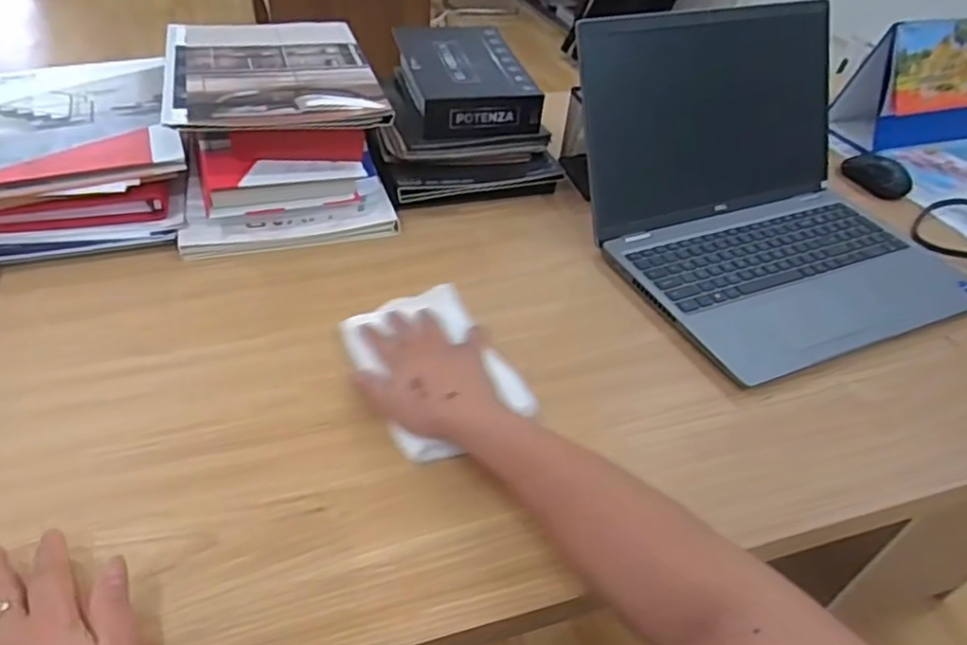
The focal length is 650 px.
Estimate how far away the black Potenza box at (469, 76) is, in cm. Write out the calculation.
Endpoints: (406, 94), (543, 94)
Actual size ≈ 17.5 cm
Size in pixels = 543 - 406 = 137 px
Depth = focal length × actual size / size in pixels = 650 × 17.5 / 137 = 83.0 cm
